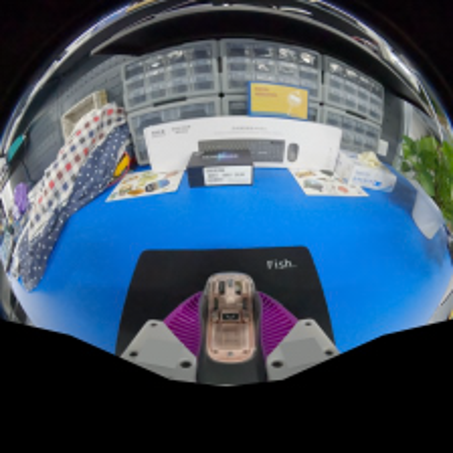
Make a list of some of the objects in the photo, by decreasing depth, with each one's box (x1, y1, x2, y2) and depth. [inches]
sticker sheet: [107, 170, 184, 202]; 17.1 in
clear plastic drawer cabinet: [127, 97, 220, 166]; 16.3 in
white keyboard box: [144, 115, 342, 172]; 16.1 in
clear plastic drawer cabinet: [322, 105, 380, 152]; 16.0 in
sticker sheet: [289, 170, 368, 196]; 15.7 in
clear plastic drawer cabinet: [222, 95, 322, 123]; 15.5 in
small black box: [186, 150, 253, 188]; 14.4 in
white tissue pack: [336, 150, 396, 192]; 14.1 in
yellow box: [249, 83, 307, 119]; 13.1 in
black mouse pad: [115, 247, 334, 356]; 8.8 in

